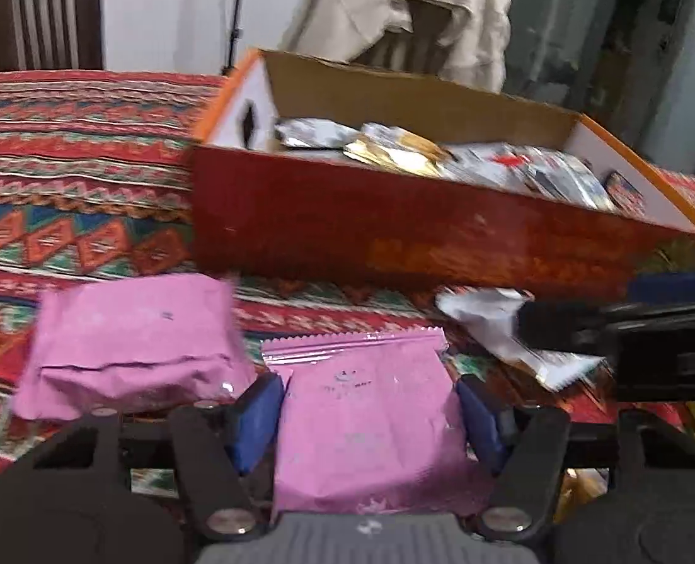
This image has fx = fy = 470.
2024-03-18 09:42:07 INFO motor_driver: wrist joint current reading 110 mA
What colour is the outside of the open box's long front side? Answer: Dark red.
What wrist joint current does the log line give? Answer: 110 mA
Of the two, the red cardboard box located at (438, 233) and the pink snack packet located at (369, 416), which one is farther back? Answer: I think the red cardboard box.
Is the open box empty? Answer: No, it has wrapped items inside.
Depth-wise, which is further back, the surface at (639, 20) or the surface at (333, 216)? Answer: The surface at (639, 20) lies farther out.
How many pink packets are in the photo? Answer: There are two pink packets.
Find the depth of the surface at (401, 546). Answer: About 0.056m.
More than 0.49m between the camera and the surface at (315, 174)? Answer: no
